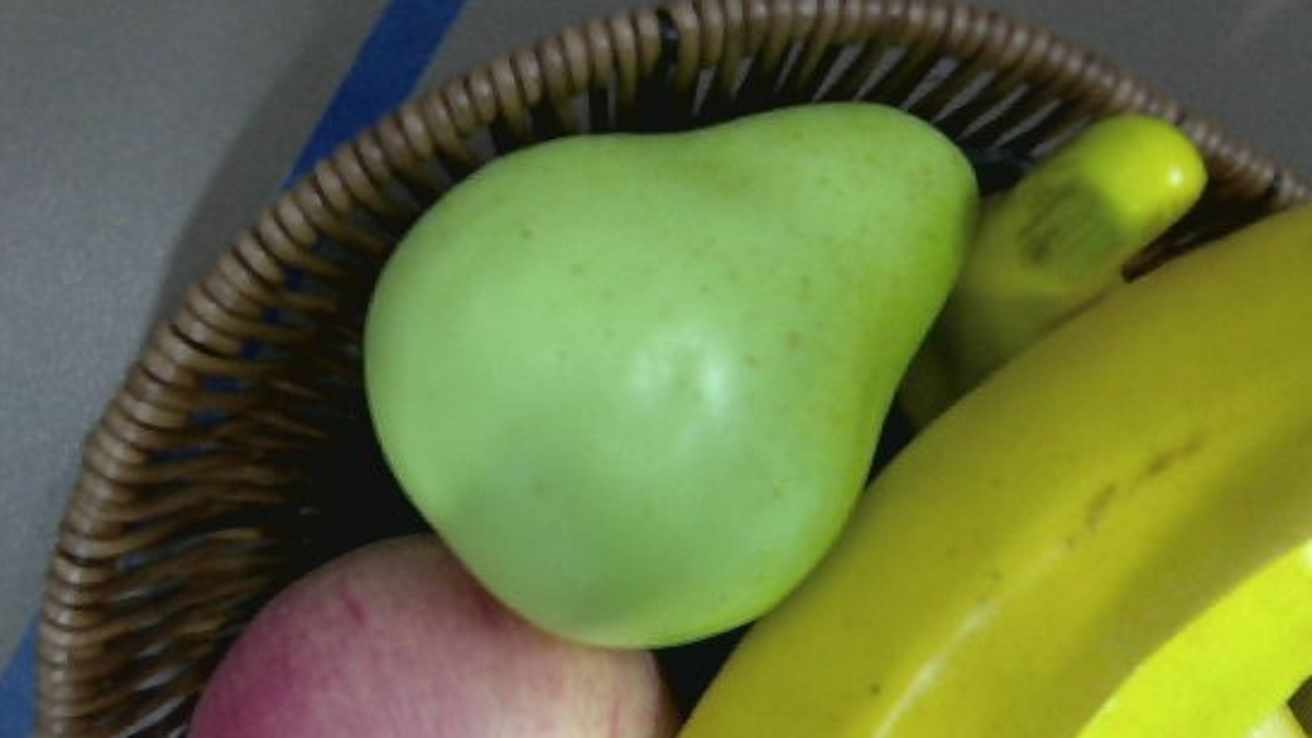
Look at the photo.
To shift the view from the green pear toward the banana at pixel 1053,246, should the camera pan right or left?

right

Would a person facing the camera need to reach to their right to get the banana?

no

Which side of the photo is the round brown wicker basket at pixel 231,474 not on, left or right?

right

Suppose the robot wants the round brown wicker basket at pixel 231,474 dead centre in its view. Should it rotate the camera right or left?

left

